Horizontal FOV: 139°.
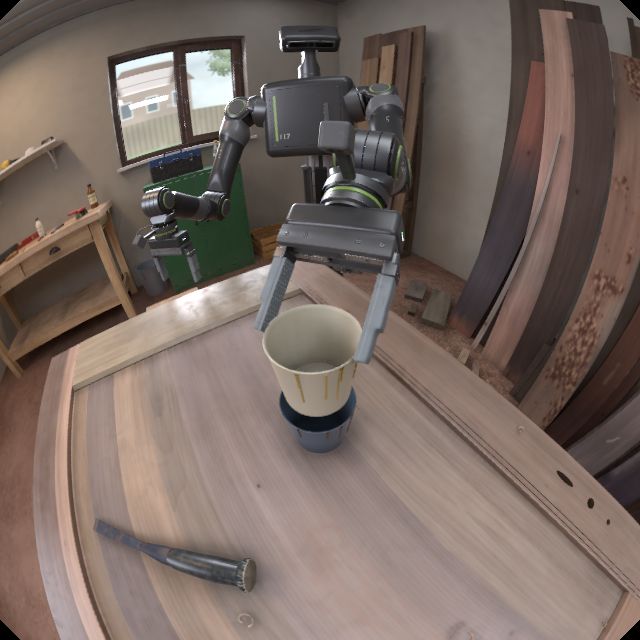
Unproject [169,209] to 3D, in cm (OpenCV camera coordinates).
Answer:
(-35.0, -25.7, 50.8)

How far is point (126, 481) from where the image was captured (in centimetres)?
26.6

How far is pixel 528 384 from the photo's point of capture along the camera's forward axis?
100.3 cm

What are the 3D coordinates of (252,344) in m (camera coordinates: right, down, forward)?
(-0.129, 0.047, 0.492)

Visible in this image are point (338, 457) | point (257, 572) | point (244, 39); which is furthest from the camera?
point (244, 39)

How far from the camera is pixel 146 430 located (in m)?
0.340

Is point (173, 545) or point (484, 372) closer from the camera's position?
point (173, 545)

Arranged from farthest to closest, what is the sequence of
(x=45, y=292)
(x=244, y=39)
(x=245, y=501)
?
(x=45, y=292), (x=244, y=39), (x=245, y=501)

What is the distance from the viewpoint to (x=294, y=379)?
0.214 meters

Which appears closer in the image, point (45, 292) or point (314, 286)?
point (314, 286)

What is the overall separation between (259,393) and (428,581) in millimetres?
364

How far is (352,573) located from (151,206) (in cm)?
73.5

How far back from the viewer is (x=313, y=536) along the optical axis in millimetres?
236

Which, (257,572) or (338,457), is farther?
(338,457)

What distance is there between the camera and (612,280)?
54.3cm

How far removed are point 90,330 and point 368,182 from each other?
243.4 centimetres

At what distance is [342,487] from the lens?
28.5 centimetres

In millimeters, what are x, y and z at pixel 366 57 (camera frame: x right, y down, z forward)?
(399, -2253, 1442)

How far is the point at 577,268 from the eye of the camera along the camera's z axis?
2.378 ft

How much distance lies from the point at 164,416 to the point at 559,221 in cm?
147.5

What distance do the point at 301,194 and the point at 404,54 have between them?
1759mm

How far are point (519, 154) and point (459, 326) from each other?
3.452 ft

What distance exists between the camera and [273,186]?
2377 millimetres
